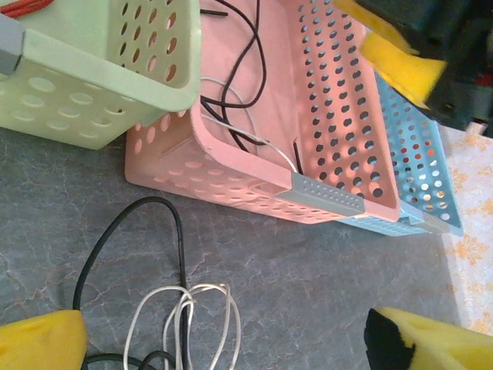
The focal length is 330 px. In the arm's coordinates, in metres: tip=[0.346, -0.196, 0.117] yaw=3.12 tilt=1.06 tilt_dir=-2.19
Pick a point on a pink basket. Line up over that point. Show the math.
Pink basket: at (319, 103)
Where the gripper would land: (77, 325)
Error right in the picture ≈ 0.199 m
Error up in the picture ≈ 0.210 m
Picture right, in the arm's axes = (cos(yaw), sin(yaw)) = (cos(3.12), sin(3.12)) = (-1.000, 0.022)
Picture up, in the arm's axes = (-sin(yaw), cos(yaw)) = (-0.022, -1.000)
Move = error right × picture right + error up × picture up = 0.199 × (-1.000, 0.022) + 0.210 × (-0.022, -1.000) = (-0.204, -0.206) m
Target = tip + move = (0.346, -0.196) + (-0.204, -0.206) = (0.142, -0.402) m
Distance to move = √((-0.204)² + (-0.206)²) = 0.290 m
Lined up before the move (within 0.02 m)? 0.290 ≥ 0.02, so no
